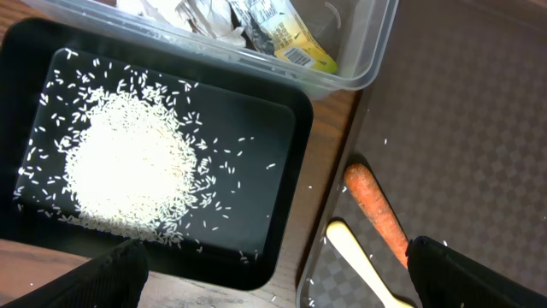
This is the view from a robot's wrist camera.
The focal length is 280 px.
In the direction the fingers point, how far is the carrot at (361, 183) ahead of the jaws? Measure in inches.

6.4 in

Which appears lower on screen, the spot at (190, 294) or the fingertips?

the spot at (190, 294)

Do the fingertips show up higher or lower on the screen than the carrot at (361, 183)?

lower

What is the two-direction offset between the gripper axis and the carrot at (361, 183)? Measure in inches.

right 3.3 in, down 2.9 in

